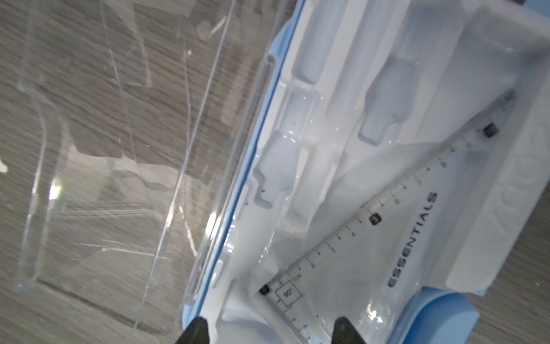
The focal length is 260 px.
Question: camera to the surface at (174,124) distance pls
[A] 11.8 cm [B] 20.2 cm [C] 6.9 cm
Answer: A

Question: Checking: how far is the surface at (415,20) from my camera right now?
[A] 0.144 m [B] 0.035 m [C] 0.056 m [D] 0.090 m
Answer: D

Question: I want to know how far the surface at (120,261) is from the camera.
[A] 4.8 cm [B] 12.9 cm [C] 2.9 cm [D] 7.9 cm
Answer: B

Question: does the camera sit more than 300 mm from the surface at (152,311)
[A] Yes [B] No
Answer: B

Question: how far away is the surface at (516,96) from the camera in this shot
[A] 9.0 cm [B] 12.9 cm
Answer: A

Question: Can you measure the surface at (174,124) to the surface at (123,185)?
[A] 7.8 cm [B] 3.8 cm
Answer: B

